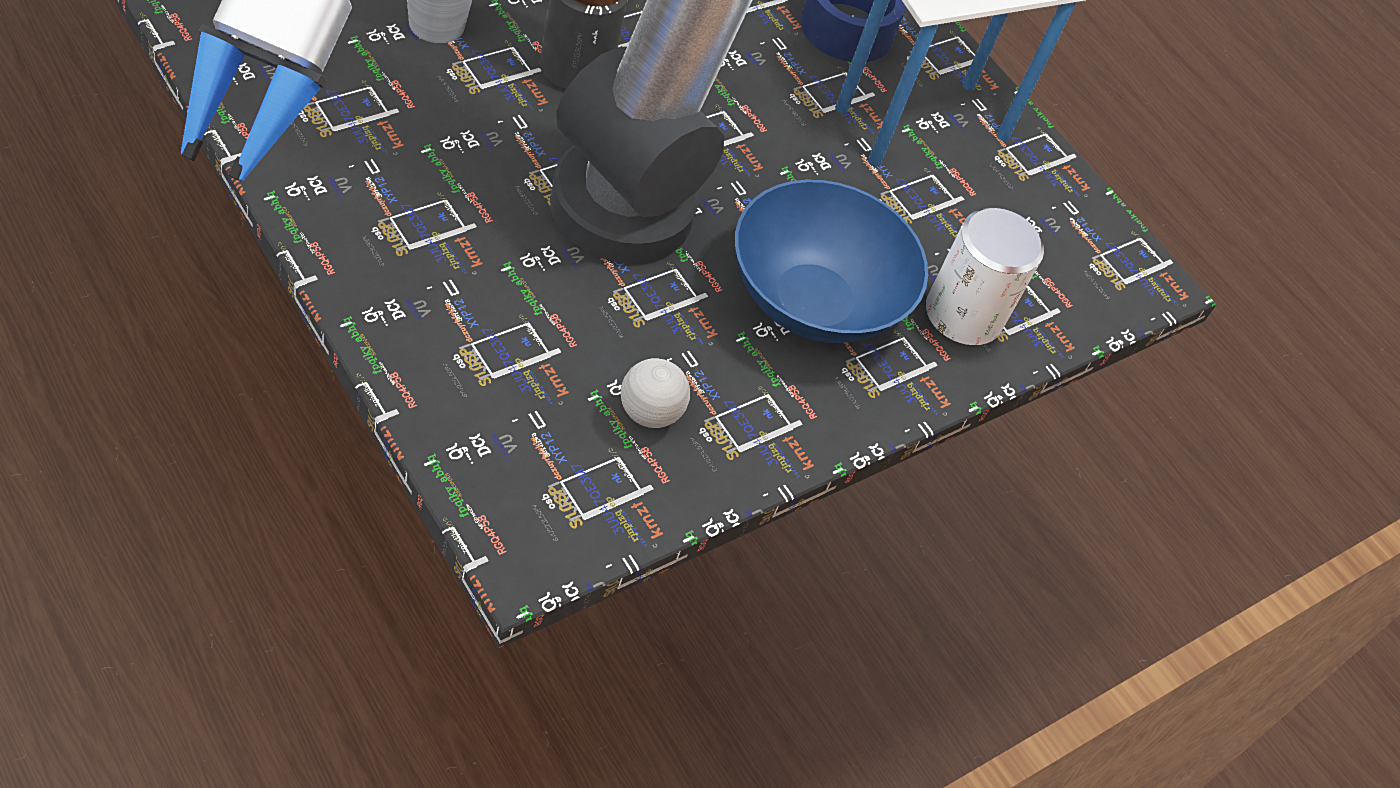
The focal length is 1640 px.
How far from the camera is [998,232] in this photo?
1.411 m

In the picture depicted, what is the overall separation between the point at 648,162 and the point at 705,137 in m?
0.060

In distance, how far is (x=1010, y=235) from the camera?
141.2 centimetres

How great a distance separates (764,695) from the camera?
1935 mm

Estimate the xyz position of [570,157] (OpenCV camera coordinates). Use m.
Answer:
(-0.116, -0.211, 1.466)

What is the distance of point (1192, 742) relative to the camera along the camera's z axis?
1.385 metres

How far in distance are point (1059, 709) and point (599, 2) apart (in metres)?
1.050

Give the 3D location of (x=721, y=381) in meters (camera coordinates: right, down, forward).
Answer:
(0.018, -0.011, 1.398)

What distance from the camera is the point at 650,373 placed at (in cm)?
131.7

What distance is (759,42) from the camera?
5.442 ft

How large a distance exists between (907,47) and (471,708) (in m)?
0.870

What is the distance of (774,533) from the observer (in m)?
2.071

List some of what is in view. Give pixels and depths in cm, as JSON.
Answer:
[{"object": "bowl", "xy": [829, 260], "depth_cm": 149.6}, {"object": "ball", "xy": [655, 393], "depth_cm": 131.3}]

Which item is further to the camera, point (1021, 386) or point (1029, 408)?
point (1029, 408)

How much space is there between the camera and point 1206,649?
107.1cm

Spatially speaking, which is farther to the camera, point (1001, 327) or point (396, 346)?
point (1001, 327)

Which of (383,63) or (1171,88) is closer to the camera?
(383,63)

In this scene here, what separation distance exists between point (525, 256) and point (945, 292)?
0.370 m
